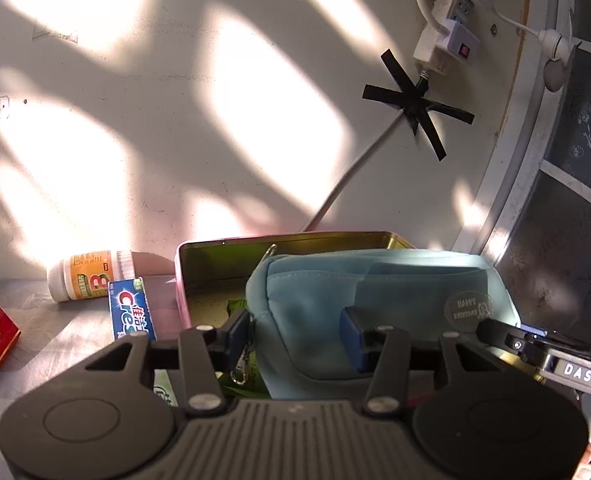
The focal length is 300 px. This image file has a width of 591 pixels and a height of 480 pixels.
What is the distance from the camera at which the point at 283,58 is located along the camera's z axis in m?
0.276

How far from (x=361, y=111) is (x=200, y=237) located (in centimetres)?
25.2

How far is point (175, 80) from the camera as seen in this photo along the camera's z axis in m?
0.249

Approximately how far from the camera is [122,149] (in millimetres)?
263

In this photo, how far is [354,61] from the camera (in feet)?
0.998

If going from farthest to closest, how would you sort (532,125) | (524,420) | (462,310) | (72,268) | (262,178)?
(532,125)
(262,178)
(72,268)
(462,310)
(524,420)

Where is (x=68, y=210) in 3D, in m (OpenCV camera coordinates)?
(-0.254, -0.035, 0.267)

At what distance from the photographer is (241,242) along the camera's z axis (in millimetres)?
337

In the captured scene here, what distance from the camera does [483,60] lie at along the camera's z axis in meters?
0.362

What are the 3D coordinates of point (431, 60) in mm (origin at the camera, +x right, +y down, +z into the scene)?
(168, -222, 298)

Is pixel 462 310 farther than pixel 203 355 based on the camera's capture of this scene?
Yes

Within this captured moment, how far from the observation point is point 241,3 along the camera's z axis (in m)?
0.226

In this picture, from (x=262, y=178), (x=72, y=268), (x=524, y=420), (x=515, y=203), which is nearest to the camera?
(x=524, y=420)

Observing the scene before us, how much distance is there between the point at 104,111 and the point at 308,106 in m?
0.219

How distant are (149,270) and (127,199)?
0.100 m

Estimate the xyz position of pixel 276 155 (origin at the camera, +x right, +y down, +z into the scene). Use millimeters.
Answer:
(-22, -97, 338)

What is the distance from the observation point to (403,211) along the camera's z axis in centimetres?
47.3

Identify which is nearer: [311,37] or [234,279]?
[311,37]

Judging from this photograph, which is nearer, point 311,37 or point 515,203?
point 311,37

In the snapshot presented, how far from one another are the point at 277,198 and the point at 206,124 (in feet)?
0.422

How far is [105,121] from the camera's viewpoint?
240 mm

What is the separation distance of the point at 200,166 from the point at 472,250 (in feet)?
1.799

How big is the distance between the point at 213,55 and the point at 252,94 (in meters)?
0.060
